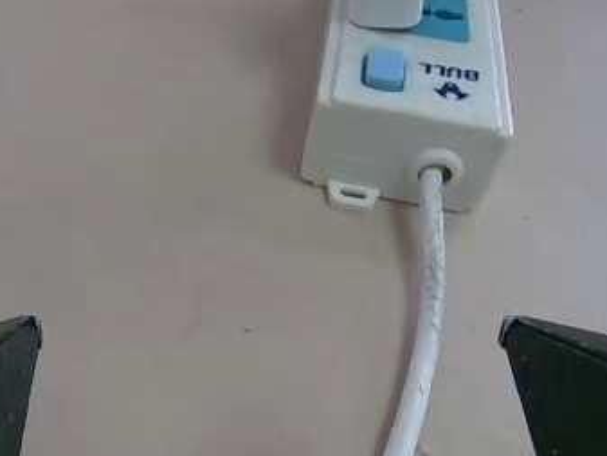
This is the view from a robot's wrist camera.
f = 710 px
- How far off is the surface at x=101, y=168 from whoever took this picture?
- 22.6 cm
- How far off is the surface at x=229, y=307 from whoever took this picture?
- 19.6 cm
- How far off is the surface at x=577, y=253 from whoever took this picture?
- 23.7 cm
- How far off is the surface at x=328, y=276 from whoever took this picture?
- 20.9 cm
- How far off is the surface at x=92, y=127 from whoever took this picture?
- 23.9 cm
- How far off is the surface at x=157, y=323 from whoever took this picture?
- 18.8 cm
